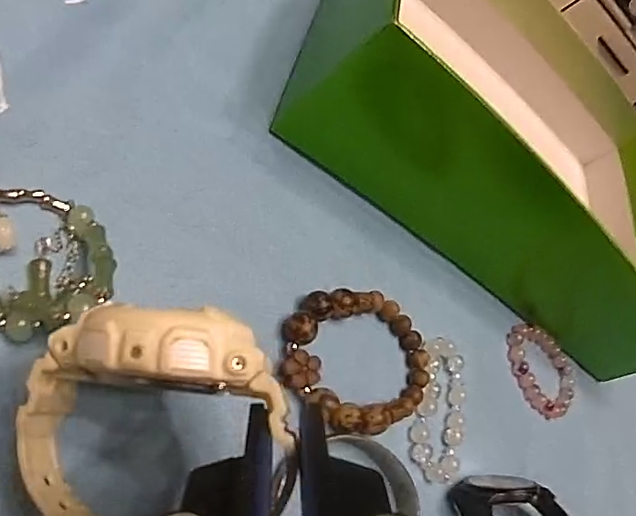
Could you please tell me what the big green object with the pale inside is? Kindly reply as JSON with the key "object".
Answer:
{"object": "box"}
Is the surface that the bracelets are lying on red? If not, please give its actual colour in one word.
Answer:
Blue
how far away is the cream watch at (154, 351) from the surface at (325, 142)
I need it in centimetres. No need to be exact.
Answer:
Between the surface at (325, 142) and the cream watch at (154, 351), the distance is 14 cm.
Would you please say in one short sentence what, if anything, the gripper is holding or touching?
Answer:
The gripper is holding the strap of a cream watch.
